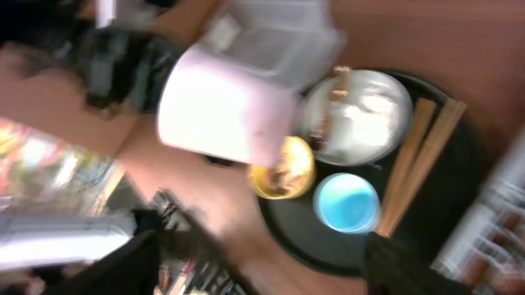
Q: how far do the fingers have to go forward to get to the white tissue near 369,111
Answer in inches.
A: Something like 13.8 inches.
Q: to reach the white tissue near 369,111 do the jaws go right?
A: yes
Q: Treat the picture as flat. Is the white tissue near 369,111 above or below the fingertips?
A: In the picture, the white tissue near 369,111 is above the fingertips.
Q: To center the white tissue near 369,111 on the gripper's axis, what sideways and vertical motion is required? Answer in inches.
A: Move the gripper 7.0 inches right and 2.2 inches down.
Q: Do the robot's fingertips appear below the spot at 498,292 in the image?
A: No.
